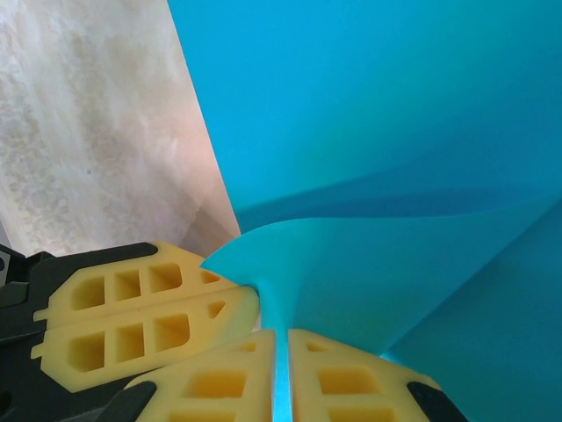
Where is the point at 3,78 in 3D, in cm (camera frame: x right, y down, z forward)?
(-21.3, -10.4, 26.1)

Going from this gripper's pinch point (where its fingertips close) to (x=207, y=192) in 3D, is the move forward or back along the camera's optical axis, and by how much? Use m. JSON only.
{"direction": "forward", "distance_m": 0.034}

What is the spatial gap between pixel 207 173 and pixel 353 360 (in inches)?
3.16

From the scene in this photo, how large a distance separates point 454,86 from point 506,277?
37mm

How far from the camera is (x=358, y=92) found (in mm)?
75

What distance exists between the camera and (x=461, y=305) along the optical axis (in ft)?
0.24

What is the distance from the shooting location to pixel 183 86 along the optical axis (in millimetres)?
117

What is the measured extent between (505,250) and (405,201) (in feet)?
0.07

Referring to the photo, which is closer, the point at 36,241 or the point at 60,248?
the point at 60,248

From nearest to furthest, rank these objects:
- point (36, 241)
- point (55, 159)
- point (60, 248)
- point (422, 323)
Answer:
1. point (422, 323)
2. point (55, 159)
3. point (60, 248)
4. point (36, 241)

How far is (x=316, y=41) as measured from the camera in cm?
7.8

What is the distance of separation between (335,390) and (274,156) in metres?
0.06

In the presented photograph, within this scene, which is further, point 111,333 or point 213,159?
point 213,159

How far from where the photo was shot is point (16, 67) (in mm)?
231

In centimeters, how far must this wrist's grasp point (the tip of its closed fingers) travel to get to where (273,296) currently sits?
1.5

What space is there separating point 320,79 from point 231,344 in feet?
0.21

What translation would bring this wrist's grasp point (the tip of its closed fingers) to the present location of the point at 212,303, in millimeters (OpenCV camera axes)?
(-22, -8, 13)

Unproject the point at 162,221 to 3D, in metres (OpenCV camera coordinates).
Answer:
(-0.055, 0.003, 0.159)

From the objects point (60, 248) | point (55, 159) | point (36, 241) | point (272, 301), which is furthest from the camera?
point (36, 241)

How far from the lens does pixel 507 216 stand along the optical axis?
6.3cm

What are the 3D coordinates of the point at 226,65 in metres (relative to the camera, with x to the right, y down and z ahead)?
(-0.015, -0.042, 0.098)

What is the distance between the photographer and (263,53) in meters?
0.09

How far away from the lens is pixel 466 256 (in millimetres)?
69

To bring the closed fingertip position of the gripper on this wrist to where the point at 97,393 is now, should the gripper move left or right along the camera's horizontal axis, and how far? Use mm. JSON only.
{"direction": "left", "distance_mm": 49}

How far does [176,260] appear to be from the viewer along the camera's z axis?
0.379 ft

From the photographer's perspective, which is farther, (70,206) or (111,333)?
(70,206)
